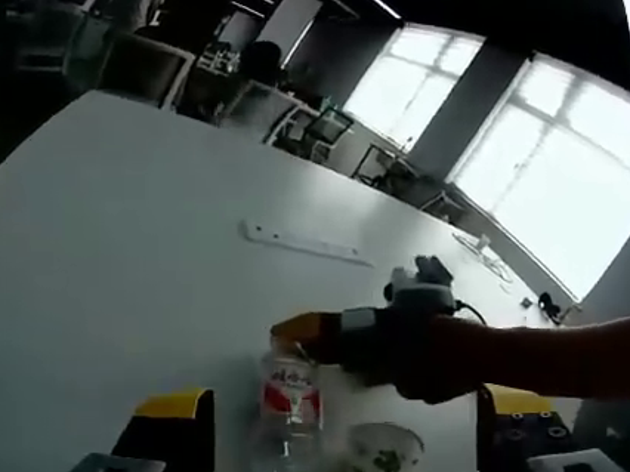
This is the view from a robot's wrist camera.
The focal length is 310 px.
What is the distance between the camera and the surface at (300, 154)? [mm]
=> About 2990 millimeters
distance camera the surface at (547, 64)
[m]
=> About 2.130 meters
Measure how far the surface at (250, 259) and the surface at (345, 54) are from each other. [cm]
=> About 547.9 centimeters
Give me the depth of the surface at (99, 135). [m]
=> About 0.505 meters
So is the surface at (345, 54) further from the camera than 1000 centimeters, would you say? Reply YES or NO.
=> NO
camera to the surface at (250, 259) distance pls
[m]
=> About 0.447 meters
